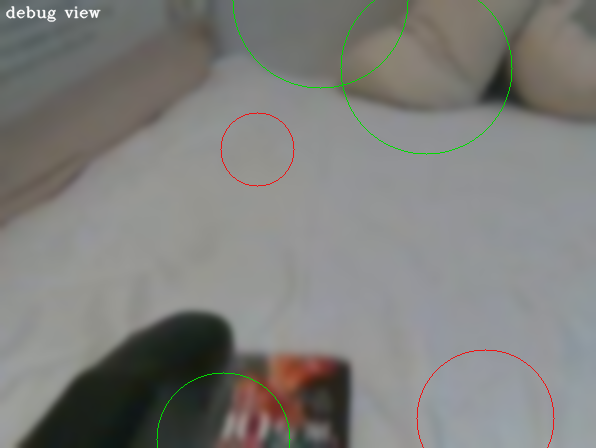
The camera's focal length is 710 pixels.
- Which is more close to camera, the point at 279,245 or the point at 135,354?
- The point at 135,354
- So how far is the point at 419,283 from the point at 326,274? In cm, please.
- Approx. 7.9 cm
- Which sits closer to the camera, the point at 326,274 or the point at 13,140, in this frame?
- The point at 326,274
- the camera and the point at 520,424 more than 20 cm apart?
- Yes
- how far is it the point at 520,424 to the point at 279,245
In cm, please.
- Approx. 29.8 cm
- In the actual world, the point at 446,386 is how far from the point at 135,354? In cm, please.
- Approx. 40.0 cm
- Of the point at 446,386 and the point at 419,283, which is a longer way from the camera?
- The point at 419,283
